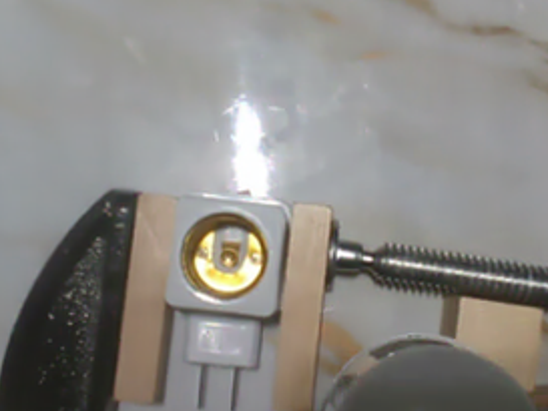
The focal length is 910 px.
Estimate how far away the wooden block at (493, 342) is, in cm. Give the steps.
True size ≈ 3.2 cm
Edge pixels: (445, 335), (538, 350)
Apparent size = √((538 - 445)² + (350 - 335)²) = 94 px
Distance from the camera = focal length · true size / apparent size = 910 · 3.2 / 94 = 31.0 cm
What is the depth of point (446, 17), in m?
0.355
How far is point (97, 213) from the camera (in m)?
0.329
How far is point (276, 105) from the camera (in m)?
0.354
